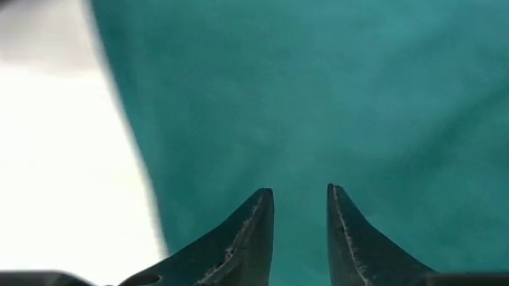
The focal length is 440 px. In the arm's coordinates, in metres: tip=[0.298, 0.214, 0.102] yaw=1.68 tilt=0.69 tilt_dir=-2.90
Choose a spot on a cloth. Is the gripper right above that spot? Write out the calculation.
Cloth: pixel (428, 42)
Going straight down, the gripper lands at: (322, 151)
Gap right in the image ≈ 0.050 m
Gap up in the image ≈ 0.052 m
Image right, in the arm's axes = (cos(yaw), sin(yaw)) = (cos(1.68), sin(1.68)) = (-0.109, 0.994)
Image up, in the arm's axes = (-sin(yaw), cos(yaw)) = (-0.994, -0.109)
Move = gap right × image right + gap up × image up = 0.050 × (-0.109, 0.994) + 0.052 × (-0.994, -0.109) = (-0.057, 0.044) m
Goal = tip + move = (0.298, 0.214) + (-0.057, 0.044) = (0.241, 0.258) m
Distance to move = √((-0.057)² + 0.044²) = 0.072 m
Lined up (within 0.02 m)? 0.072 ≥ 0.02, so no
